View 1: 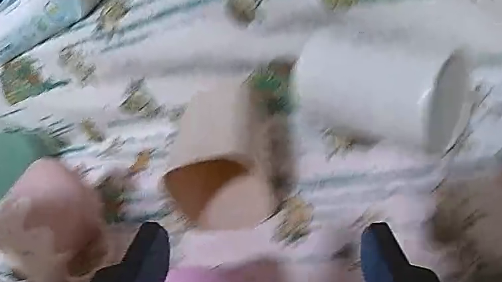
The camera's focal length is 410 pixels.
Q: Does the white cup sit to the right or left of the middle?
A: right
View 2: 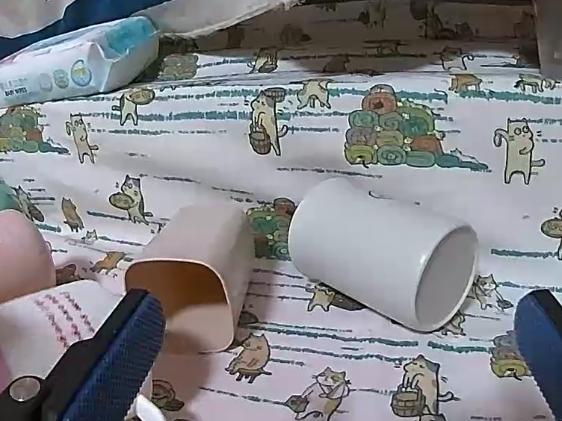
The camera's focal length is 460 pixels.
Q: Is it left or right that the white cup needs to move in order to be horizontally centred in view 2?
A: left
